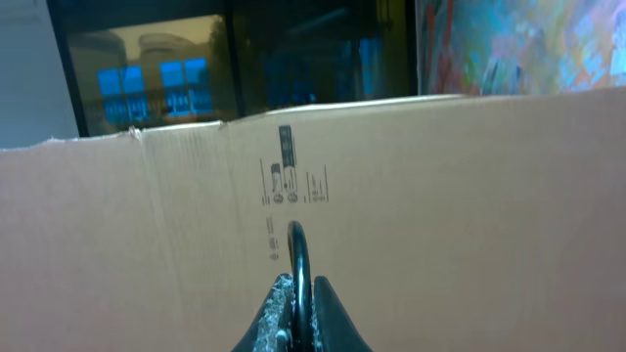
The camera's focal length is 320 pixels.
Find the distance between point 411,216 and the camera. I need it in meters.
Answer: 0.503 m
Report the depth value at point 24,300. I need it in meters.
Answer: 0.594 m
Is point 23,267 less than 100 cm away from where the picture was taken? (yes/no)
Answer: yes
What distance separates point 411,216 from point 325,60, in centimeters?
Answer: 192.0 cm
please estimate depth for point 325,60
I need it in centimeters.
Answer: 221.6 cm
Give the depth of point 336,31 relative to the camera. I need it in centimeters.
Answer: 217.0 cm
